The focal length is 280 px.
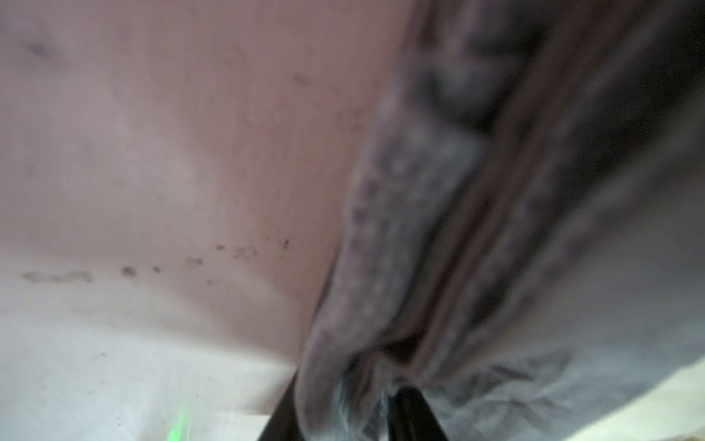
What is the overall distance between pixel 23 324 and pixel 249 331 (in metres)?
0.050

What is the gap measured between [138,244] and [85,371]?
0.198ft

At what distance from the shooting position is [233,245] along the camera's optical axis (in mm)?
54

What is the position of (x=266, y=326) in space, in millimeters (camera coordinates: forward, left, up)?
(75, 23, -27)

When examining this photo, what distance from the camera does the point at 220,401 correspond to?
0.107 meters

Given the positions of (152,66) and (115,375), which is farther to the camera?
(115,375)

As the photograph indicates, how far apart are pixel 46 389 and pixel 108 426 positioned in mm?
40

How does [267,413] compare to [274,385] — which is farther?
[267,413]

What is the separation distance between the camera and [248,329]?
7.5 cm

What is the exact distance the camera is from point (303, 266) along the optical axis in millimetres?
61

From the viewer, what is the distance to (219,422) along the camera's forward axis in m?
0.123

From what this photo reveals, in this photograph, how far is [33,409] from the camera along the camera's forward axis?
93 millimetres

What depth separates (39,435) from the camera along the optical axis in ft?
0.358

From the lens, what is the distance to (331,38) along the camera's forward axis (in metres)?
0.034

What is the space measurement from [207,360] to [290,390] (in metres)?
0.028

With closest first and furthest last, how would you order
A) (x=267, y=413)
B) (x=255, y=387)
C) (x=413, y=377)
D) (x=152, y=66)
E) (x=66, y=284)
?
(x=152, y=66) → (x=66, y=284) → (x=413, y=377) → (x=255, y=387) → (x=267, y=413)

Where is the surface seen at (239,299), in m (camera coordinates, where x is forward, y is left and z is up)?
(0.066, 0.027, -0.018)

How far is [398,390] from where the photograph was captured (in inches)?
3.08

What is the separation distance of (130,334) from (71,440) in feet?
0.328

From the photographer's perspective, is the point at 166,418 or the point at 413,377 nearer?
the point at 413,377

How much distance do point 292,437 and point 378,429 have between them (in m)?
0.030

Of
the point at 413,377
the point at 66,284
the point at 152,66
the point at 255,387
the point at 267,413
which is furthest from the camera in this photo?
the point at 267,413

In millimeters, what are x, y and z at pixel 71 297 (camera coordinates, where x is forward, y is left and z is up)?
(59, 61, -16)
